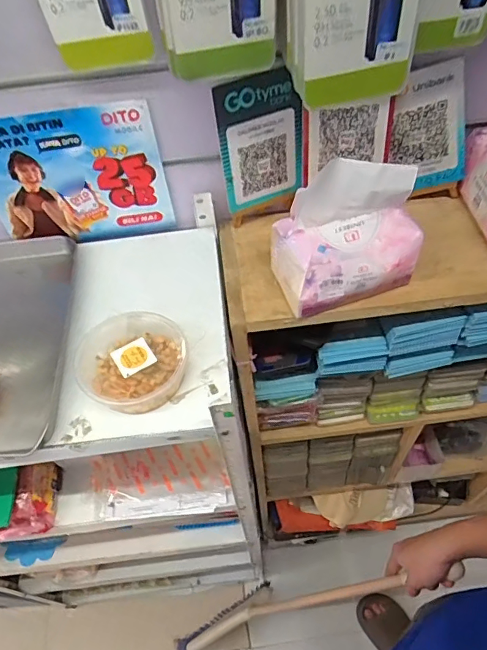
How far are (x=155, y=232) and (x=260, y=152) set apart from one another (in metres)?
0.18

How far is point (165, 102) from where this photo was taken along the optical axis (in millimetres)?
548

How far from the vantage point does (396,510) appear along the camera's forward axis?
1131 mm

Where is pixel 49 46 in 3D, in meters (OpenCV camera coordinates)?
(-0.185, -0.260, 0.495)

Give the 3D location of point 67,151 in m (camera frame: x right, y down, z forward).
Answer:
(-0.203, -0.195, 0.581)

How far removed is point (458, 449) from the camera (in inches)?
40.78

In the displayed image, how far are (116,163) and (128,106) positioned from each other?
6.9 cm

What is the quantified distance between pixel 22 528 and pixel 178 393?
1.222ft

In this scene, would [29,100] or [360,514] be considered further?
[360,514]

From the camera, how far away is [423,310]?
55.5 centimetres

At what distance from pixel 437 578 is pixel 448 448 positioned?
0.51 m

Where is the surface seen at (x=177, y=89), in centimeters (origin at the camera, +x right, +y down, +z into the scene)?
(-6.9, -24.1, 53.4)

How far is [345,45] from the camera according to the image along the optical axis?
0.41m

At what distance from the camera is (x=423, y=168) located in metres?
0.61

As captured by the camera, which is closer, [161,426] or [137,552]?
[161,426]

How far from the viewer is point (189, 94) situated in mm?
536

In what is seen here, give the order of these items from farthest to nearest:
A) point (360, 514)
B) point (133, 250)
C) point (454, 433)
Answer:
point (360, 514) > point (454, 433) > point (133, 250)

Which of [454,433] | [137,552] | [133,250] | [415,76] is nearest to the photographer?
[415,76]

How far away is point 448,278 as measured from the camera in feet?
1.84

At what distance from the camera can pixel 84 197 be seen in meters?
0.62

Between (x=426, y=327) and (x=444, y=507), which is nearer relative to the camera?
(x=426, y=327)

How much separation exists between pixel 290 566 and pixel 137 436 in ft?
3.29

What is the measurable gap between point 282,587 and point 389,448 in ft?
2.02
